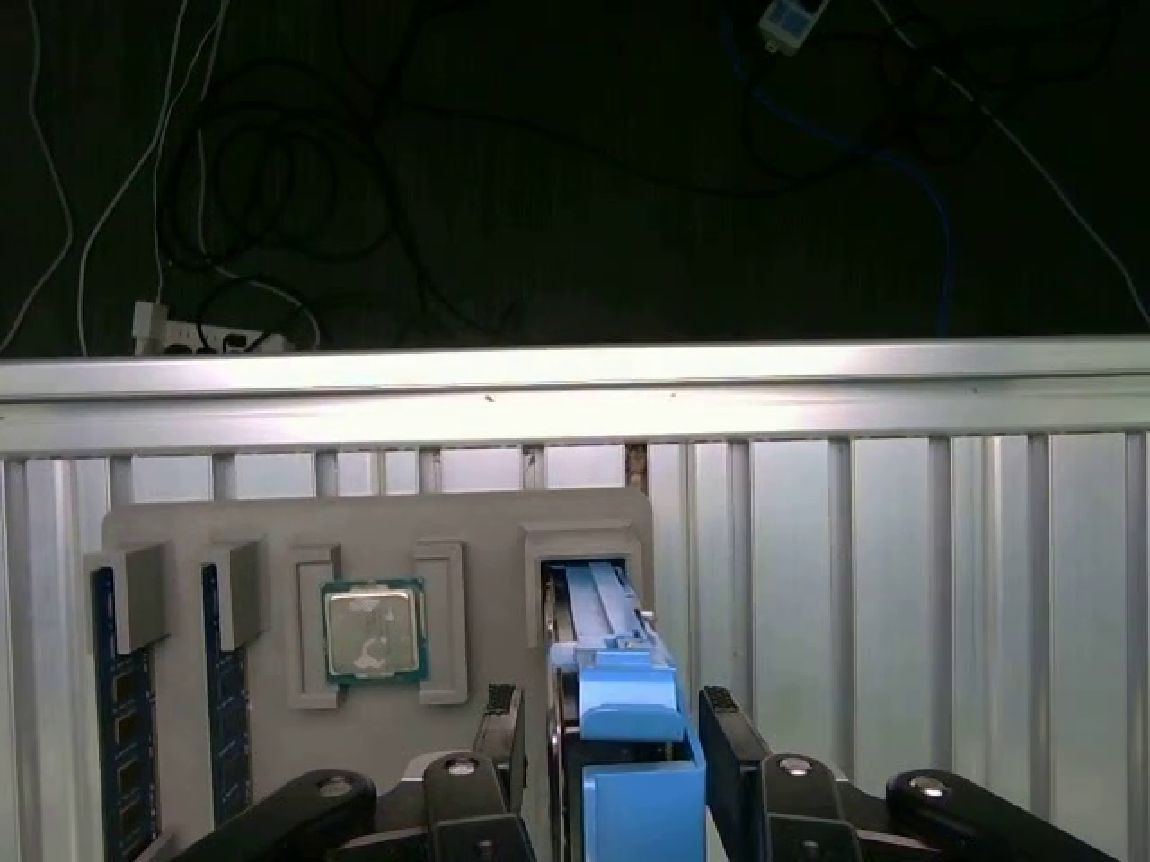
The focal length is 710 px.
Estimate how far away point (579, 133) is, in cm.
110.5
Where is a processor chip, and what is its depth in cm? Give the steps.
Location: (372, 618)
Edge pixels: (371, 583), (374, 682)
Apparent size = sqrt((374 - 371)^2 + (682 - 583)^2) = 99 px
True size ≈ 3.6 cm
Distance = focal length * true size / apparent size = 710 * 3.6 / 99 = 25.8 cm
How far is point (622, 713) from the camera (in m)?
0.12
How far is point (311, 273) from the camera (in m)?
1.11
